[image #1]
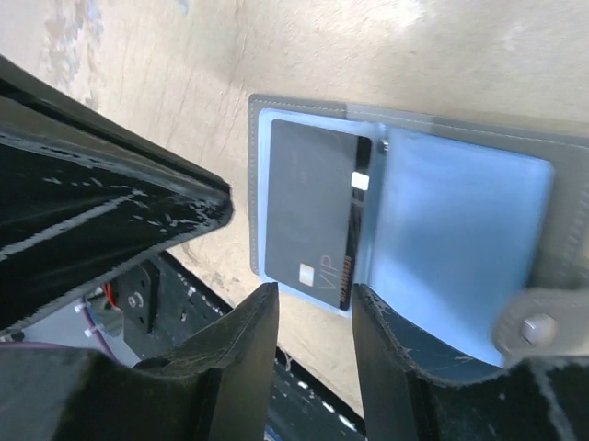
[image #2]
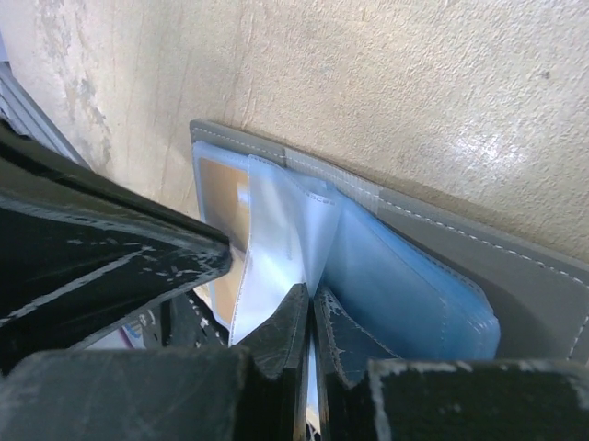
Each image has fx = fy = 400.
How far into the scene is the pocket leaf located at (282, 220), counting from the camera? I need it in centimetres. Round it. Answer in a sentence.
The distance between the camera and the pocket leaf located at (282, 220) comes out to 14cm.

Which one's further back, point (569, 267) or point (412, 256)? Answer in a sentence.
Between point (569, 267) and point (412, 256), the more distant from the lens is point (412, 256).

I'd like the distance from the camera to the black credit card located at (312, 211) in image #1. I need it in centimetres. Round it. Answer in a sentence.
The camera depth at the black credit card located at (312, 211) in image #1 is 19cm.

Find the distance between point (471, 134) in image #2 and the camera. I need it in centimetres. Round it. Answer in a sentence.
Along the camera's viewing axis, point (471, 134) in image #2 is 9cm out.

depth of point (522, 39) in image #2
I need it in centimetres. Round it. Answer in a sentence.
Seen from the camera, point (522, 39) in image #2 lies at a depth of 8cm.

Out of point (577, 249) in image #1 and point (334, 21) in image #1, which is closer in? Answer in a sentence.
Of point (577, 249) in image #1 and point (334, 21) in image #1, nearest the camera position is point (577, 249) in image #1.

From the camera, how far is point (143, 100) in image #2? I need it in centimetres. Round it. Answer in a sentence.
The distance from the camera to point (143, 100) in image #2 is 22cm.

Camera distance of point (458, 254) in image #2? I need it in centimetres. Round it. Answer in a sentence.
The estimated depth of point (458, 254) in image #2 from the camera is 10cm.

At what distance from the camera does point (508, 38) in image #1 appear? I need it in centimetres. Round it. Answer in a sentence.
Measured from the camera, point (508, 38) in image #1 is 13cm away.

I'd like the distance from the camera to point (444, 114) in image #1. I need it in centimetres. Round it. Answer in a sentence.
Looking through the camera, point (444, 114) in image #1 is about 15cm away.

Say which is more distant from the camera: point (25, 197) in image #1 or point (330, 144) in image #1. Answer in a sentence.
Of the pair point (25, 197) in image #1 and point (330, 144) in image #1, the one farther out is point (330, 144) in image #1.

